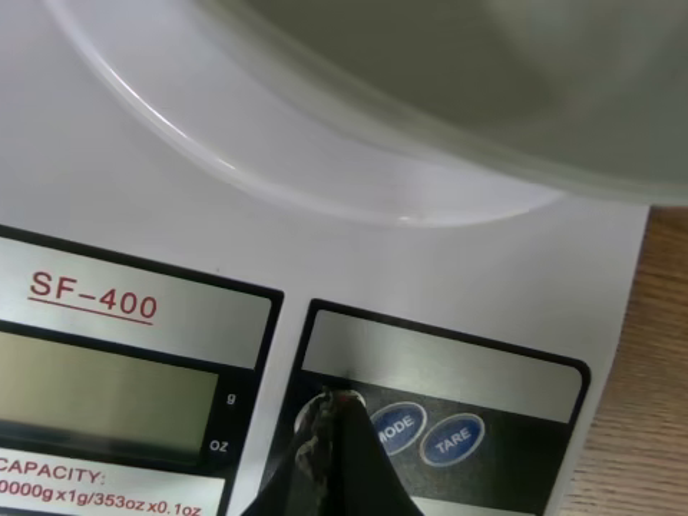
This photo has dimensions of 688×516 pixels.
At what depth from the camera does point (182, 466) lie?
9.5 cm

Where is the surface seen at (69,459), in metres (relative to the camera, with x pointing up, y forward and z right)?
(-0.040, 0.091, -0.054)

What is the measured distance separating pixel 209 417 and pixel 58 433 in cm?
2.9

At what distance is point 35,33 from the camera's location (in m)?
0.082

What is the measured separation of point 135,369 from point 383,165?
6.3cm

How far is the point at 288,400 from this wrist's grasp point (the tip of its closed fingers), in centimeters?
1.2

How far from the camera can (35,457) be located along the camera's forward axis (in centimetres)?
9.0

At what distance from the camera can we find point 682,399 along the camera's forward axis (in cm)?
13.9

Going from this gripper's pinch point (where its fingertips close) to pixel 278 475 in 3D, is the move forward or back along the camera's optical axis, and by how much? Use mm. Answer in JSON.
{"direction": "back", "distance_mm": 31}

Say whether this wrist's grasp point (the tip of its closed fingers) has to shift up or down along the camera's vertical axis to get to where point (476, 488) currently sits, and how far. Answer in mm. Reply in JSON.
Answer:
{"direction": "down", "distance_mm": 19}

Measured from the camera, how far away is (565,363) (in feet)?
0.349

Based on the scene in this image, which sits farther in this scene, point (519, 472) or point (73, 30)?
point (519, 472)

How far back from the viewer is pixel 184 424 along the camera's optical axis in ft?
0.309

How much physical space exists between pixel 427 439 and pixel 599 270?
5.5 cm

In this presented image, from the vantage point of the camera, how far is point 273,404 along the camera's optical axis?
0.097 meters

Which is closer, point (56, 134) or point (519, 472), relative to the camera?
point (56, 134)

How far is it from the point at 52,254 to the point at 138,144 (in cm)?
2.6

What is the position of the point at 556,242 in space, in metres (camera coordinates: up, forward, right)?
(0.003, 0.104, 0.048)

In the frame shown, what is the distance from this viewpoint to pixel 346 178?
0.091 m

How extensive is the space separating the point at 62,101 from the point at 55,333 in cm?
4.3

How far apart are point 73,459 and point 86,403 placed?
1.2cm

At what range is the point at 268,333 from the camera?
0.094 m

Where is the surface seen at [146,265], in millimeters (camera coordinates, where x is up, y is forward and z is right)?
(-2, 89, -38)

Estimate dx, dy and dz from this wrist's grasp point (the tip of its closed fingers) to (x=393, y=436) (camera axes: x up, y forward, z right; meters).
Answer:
(-0.005, 0.007, 0.011)
